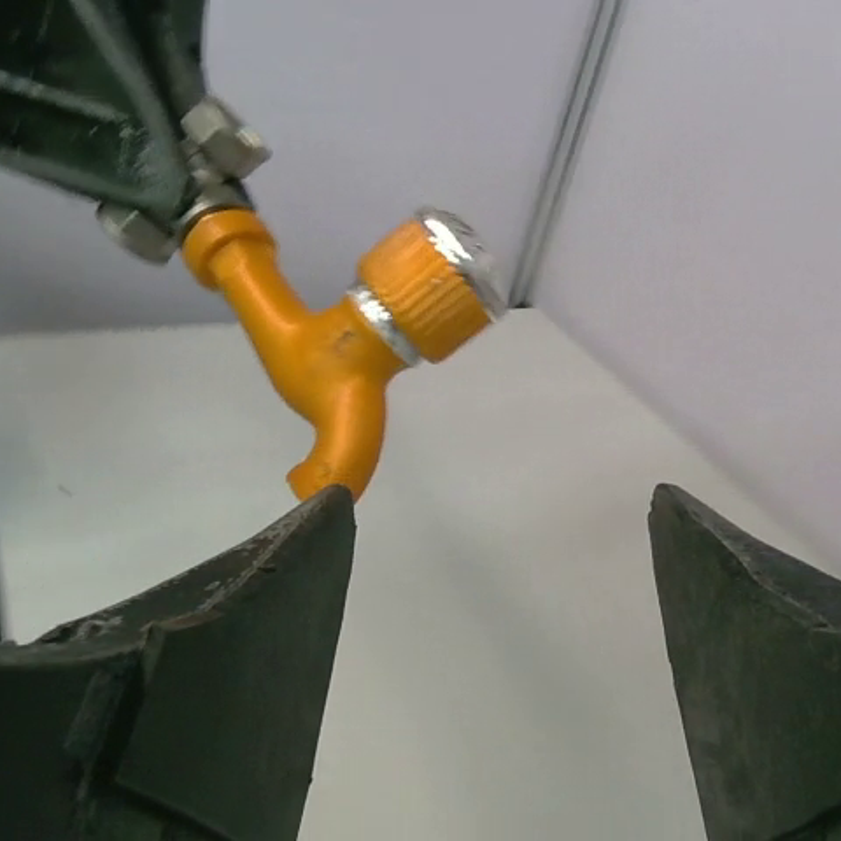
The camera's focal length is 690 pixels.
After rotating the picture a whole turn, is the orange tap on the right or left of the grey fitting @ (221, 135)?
right

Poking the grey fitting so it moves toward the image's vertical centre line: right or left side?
left

